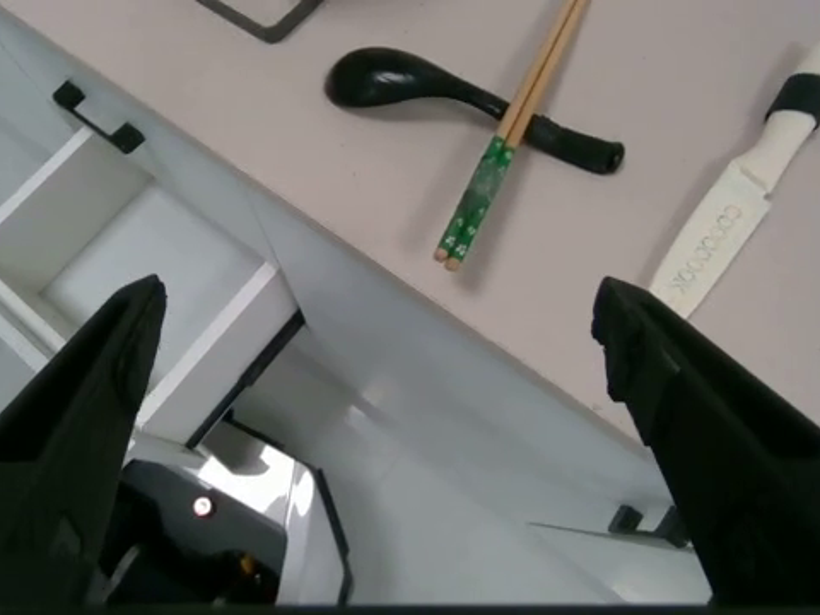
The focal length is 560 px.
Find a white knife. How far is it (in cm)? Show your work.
Position in the image: (728, 214)
Edges: (734, 160), (773, 188)
Size in pixels = sqrt((773 - 734)^2 + (188 - 160)^2) = 48 px
Physical size: about 2.3 cm
Depth = focal length * physical size / size in pixels = 560 * 2.3 / 48 = 26.8 cm
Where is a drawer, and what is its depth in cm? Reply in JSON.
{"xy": [94, 229], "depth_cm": 77.2}
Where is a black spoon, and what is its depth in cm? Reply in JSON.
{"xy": [378, 76], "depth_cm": 30.8}
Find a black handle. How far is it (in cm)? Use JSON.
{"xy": [128, 137], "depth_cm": 48.3}
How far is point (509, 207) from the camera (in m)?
0.297
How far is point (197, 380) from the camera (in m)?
0.594
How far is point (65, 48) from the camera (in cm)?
35.8
